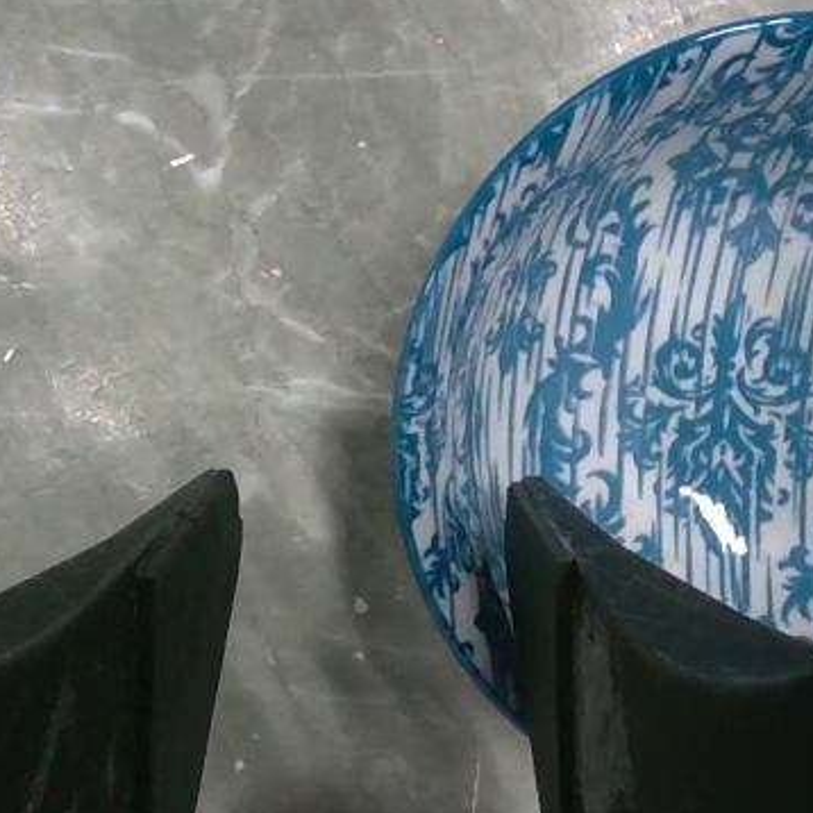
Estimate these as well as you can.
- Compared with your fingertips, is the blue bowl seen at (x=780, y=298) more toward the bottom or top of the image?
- The blue bowl seen at (x=780, y=298) is closer to the top edge than the fingertips.
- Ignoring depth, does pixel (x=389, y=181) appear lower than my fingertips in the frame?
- No.
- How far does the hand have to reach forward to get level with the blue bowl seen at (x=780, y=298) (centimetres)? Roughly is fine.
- Around 4 cm forward.
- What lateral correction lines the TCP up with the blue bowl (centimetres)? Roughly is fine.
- Close to 7 cm right.
